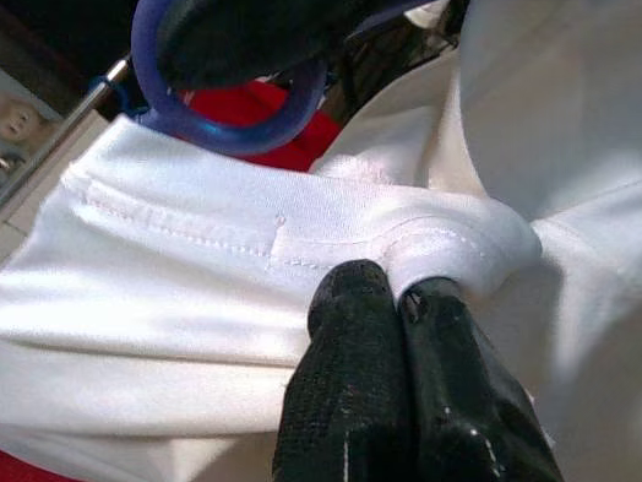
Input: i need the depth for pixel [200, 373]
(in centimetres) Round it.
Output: 11 cm, roughly.
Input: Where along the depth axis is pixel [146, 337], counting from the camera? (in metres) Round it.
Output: Estimated at 0.11 m.
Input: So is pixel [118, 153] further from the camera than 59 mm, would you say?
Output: yep
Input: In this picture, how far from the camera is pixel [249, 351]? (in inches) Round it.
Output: I'd estimate 4 in.
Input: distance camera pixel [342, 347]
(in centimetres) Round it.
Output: Roughly 7 cm from the viewpoint.
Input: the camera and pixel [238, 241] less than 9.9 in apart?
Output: yep
